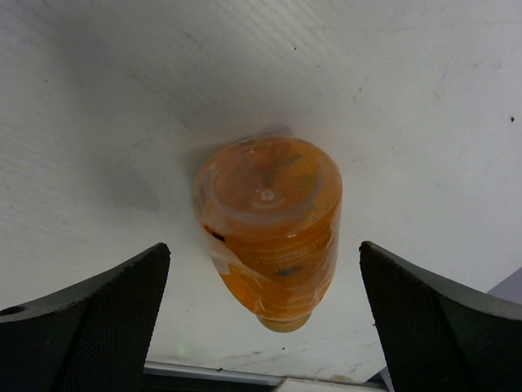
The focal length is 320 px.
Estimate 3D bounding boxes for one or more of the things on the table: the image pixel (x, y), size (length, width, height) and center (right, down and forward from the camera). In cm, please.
- orange plastic bottle: [268, 209], [9.2, 5.8, 6.2], [-0.1, 2.4, 15.7] cm

